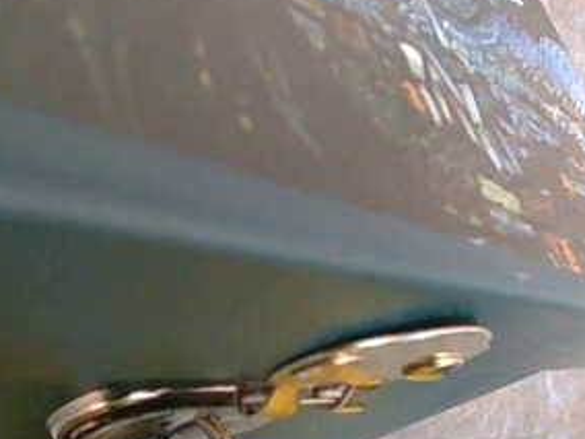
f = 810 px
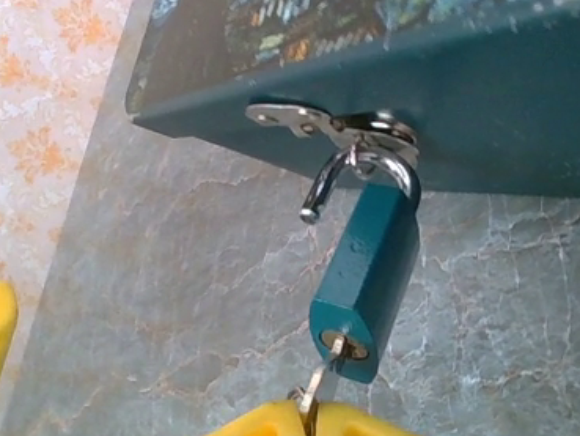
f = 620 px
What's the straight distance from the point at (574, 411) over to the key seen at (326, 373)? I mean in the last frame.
As the crow flies, the point at (574, 411) to the key seen at (326, 373) is 5.9 centimetres.

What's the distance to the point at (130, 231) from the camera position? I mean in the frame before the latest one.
The depth of the point at (130, 231) is 4.4 centimetres.

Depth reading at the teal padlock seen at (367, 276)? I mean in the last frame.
Judging by eye, the teal padlock seen at (367, 276) is 9.4 centimetres from the camera.

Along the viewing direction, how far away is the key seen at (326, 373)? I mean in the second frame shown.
Relative to the camera, the key seen at (326, 373) sits at a depth of 9.5 centimetres.

